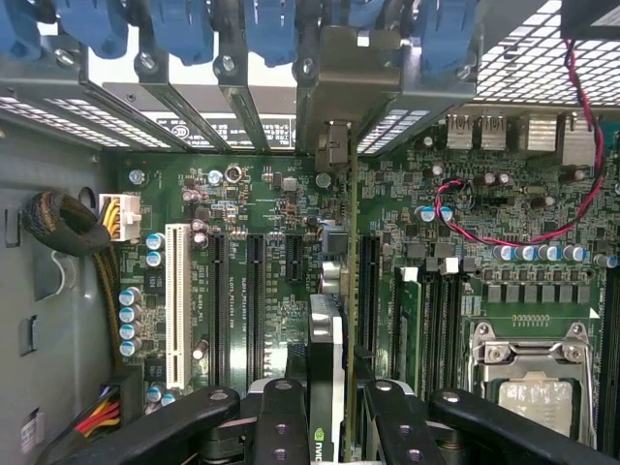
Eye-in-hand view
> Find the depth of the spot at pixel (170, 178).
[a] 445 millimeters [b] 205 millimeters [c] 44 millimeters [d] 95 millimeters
[b]
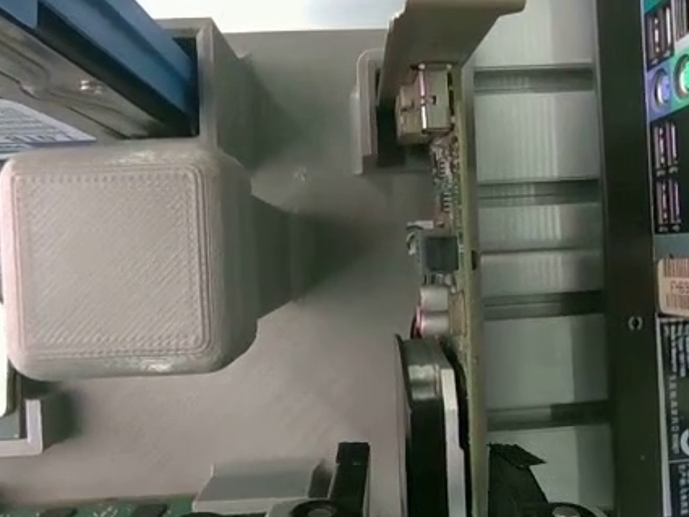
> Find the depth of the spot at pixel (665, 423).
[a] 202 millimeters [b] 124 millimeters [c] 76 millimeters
[a]
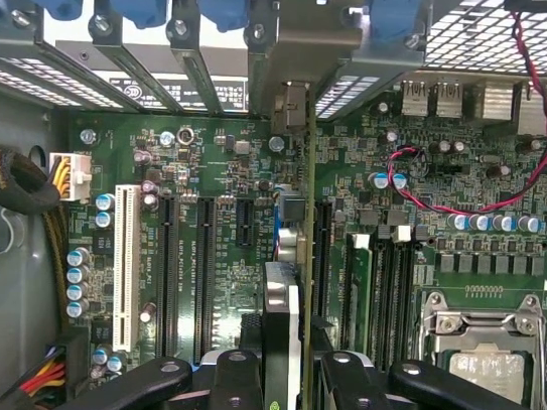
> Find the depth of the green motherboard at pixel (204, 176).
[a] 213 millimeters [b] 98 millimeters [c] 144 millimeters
[a]
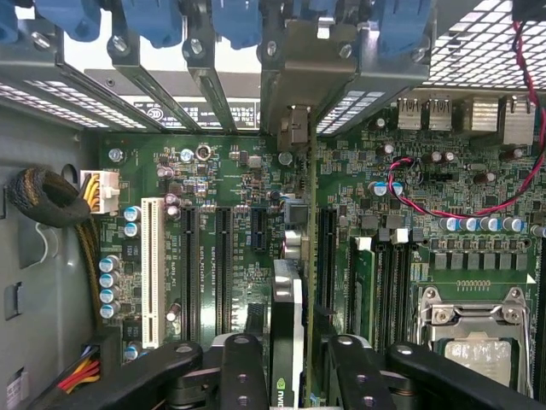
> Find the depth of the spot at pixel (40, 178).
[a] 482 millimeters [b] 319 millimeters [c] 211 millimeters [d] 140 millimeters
[d]
